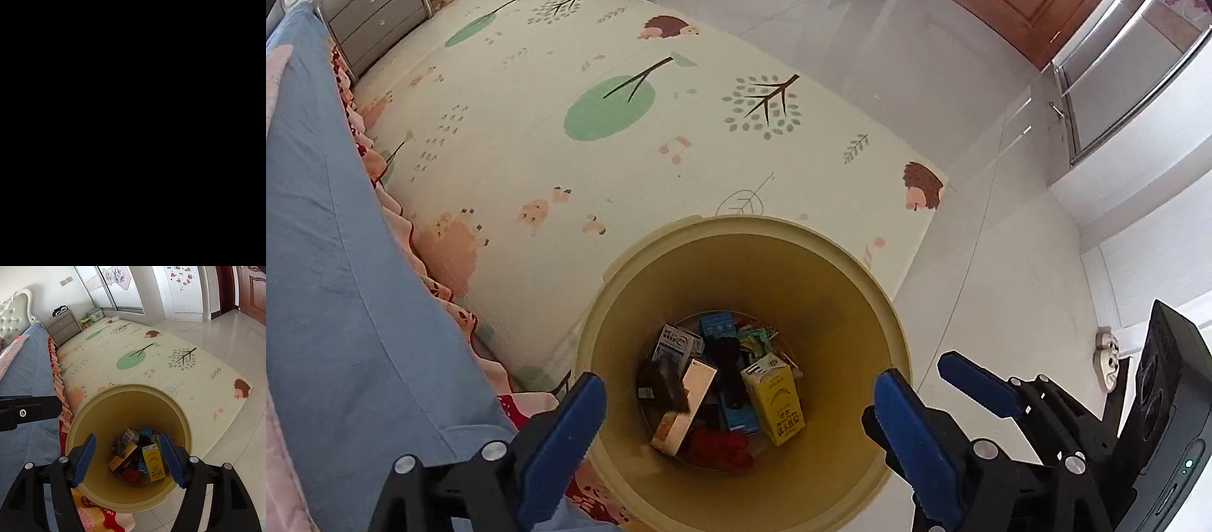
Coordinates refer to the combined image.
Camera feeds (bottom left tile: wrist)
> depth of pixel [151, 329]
I'd estimate 970 millimeters.
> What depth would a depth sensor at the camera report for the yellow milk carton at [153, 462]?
Roughly 334 millimeters from the viewpoint.
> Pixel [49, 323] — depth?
Roughly 1146 millimeters from the viewpoint.
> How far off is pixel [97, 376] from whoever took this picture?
Depth: 789 millimeters.
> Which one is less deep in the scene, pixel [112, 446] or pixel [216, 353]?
Pixel [112, 446] is nearer the lens.
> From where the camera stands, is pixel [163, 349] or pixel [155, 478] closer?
Should be pixel [155, 478].
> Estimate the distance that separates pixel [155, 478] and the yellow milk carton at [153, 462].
Looks like 60 millimeters.
